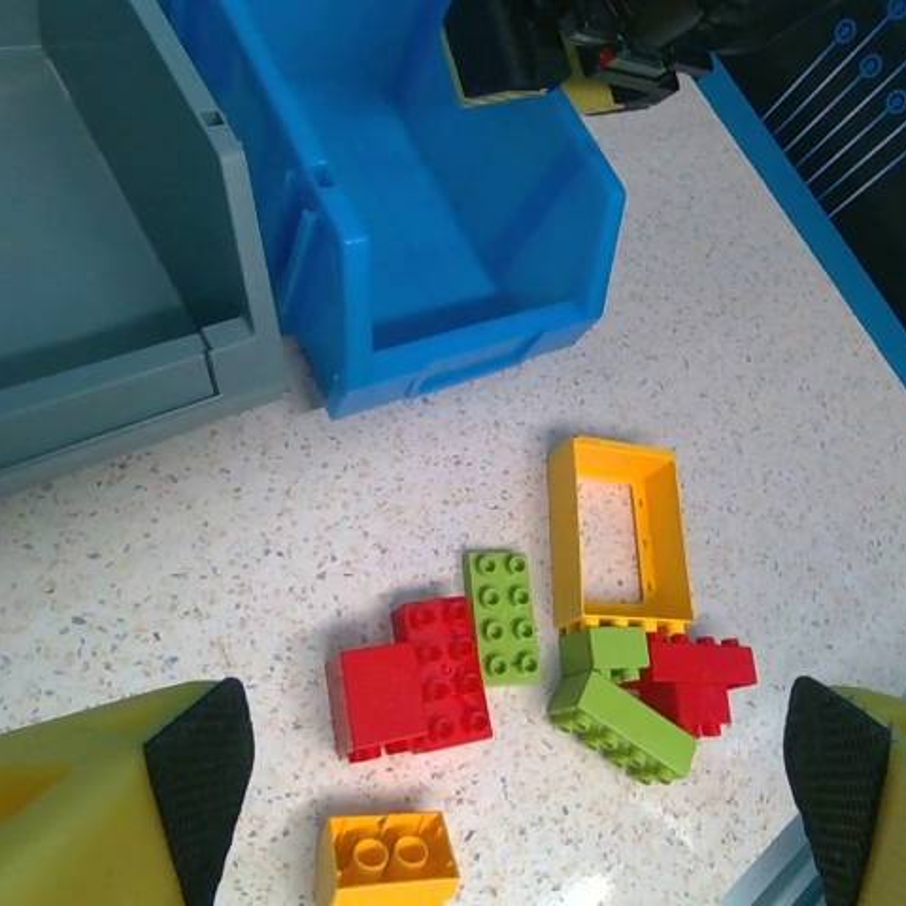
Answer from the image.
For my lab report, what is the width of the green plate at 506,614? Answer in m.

approx. 0.029 m

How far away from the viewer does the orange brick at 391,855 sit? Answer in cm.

approx. 28.1 cm

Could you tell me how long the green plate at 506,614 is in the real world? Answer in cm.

approx. 6.5 cm

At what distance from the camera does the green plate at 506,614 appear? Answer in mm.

approx. 354 mm

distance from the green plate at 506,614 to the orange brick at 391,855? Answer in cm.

approx. 11.5 cm

